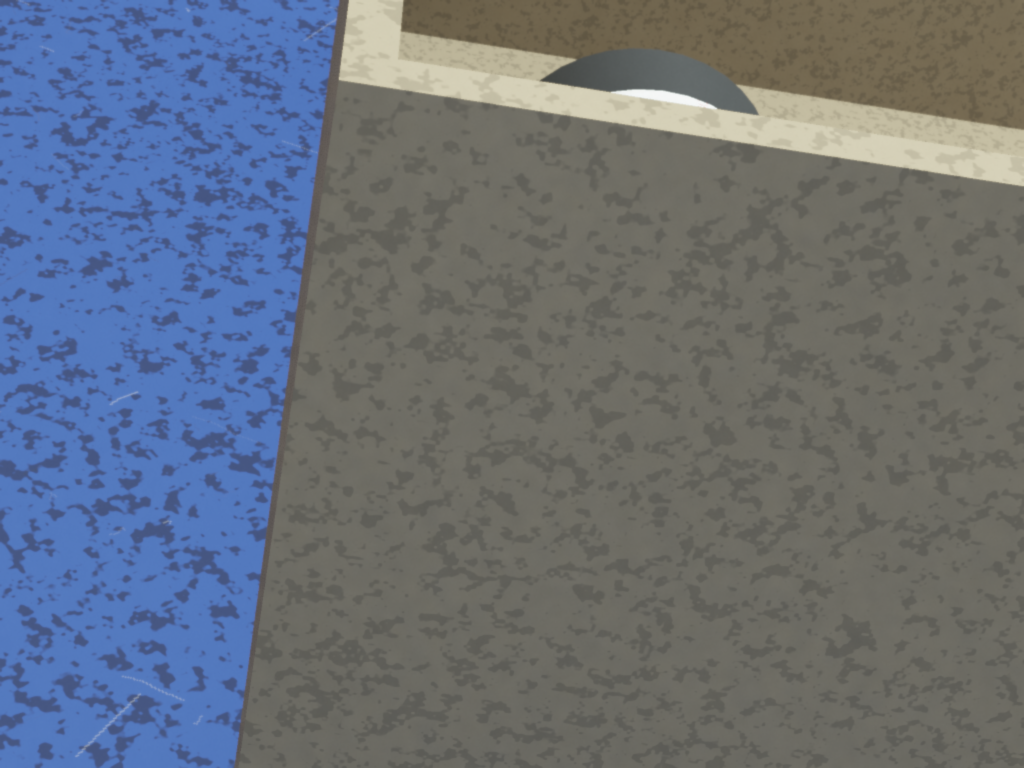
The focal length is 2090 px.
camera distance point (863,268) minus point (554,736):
-1.4 inches
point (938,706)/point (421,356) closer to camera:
point (421,356)
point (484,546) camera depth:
7.3 inches
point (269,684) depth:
7.8 inches
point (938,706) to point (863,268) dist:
2.1 inches
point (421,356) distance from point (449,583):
1.0 inches
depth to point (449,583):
7.4 inches
